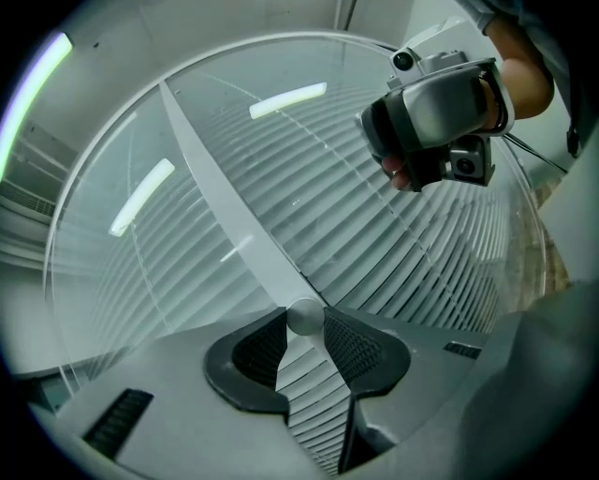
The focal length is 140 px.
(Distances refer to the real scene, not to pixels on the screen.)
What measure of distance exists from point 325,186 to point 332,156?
60 mm

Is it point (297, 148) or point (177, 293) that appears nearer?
point (177, 293)

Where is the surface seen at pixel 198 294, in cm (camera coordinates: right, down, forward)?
(-12.8, 6.9, 14.8)

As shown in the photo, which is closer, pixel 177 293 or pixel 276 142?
pixel 177 293

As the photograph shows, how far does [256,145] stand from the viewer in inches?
8.24

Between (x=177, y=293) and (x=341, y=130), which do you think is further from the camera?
(x=341, y=130)

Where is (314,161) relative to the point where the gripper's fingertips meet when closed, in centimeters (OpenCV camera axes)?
(1.4, -17.3, 9.0)

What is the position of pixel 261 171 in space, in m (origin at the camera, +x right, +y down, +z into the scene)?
(-0.059, -0.103, 0.197)

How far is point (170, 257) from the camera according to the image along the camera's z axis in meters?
0.16

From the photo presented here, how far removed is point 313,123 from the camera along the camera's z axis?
0.22 m

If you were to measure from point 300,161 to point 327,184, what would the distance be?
54mm

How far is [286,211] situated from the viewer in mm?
185

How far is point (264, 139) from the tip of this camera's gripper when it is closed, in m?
0.26

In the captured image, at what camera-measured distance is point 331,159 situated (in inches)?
7.97

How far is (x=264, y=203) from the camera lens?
187 mm

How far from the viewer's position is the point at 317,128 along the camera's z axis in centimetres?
21.7

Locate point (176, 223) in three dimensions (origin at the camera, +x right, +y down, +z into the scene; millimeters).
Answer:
(-182, -23, 167)

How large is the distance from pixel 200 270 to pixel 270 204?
4.94 inches

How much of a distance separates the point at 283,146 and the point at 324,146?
0.222 feet

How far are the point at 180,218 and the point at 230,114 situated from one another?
0.25 metres

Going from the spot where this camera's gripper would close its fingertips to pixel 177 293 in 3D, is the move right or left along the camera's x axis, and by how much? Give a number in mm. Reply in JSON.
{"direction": "left", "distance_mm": 173}

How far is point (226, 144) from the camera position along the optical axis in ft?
0.69

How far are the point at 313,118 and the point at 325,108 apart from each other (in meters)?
0.05

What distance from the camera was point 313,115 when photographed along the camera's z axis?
0.23m
